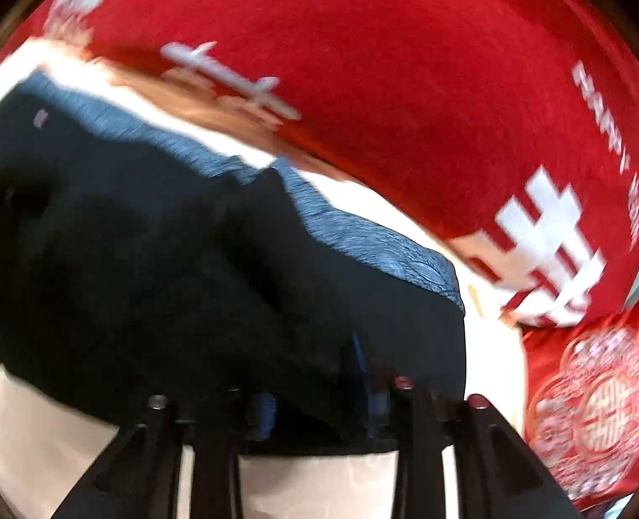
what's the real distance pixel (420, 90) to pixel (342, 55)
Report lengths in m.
0.065 m
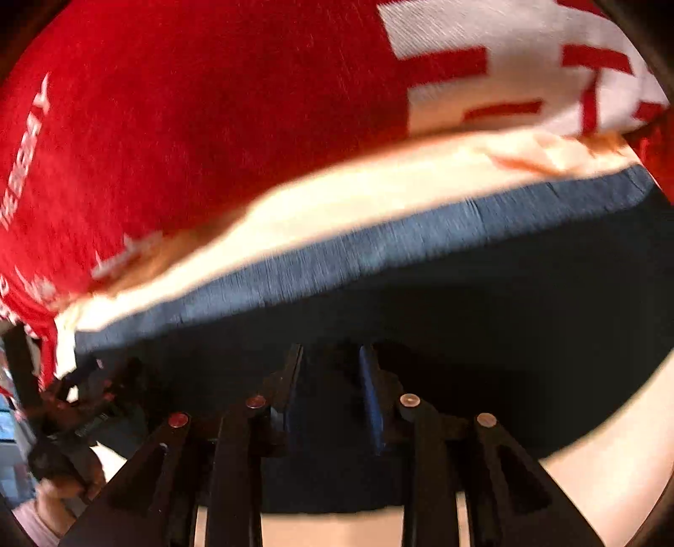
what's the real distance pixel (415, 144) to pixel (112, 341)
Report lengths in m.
0.428 m
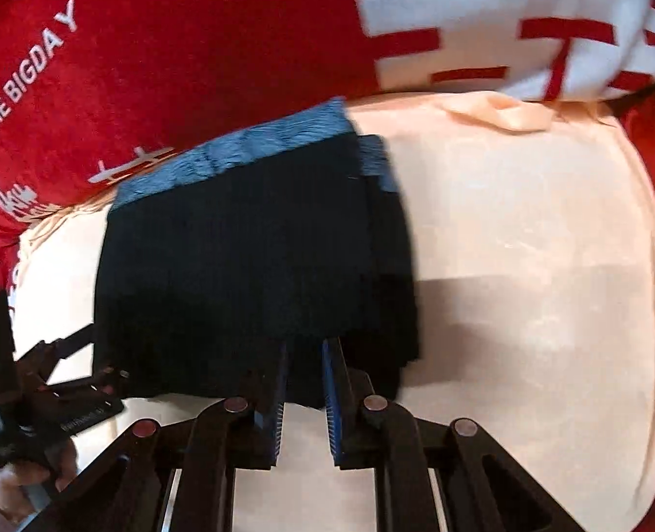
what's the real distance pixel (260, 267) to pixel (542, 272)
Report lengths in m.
0.208 m
